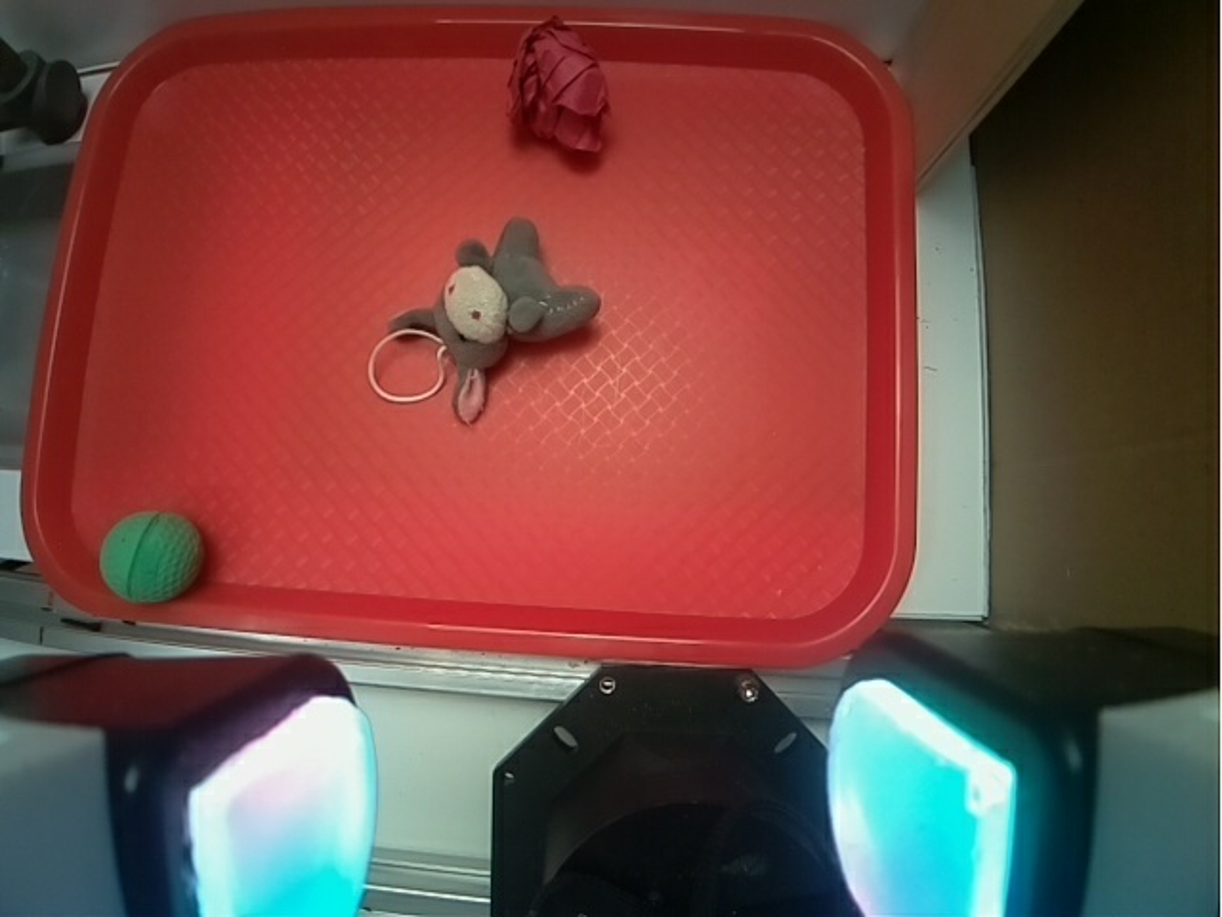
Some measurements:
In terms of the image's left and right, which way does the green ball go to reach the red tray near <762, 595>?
right
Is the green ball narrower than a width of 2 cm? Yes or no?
No.
